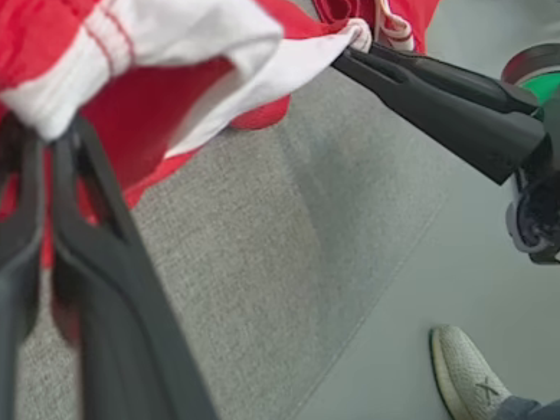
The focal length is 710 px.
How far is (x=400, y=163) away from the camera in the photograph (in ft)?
1.46

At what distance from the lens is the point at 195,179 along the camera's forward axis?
0.26 metres

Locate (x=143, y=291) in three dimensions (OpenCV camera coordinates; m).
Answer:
(-0.014, 0.009, 0.075)

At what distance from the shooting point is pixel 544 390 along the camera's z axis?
1.48m

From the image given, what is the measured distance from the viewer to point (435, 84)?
0.963ft

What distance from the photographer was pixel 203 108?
13.1 cm

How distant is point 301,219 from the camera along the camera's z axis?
0.33 metres

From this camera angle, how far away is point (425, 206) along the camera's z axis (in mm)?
470

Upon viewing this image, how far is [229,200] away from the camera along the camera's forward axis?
0.28m

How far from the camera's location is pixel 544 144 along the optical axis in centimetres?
28.9

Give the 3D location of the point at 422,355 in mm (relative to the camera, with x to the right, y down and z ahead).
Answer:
(181, 198, 1146)
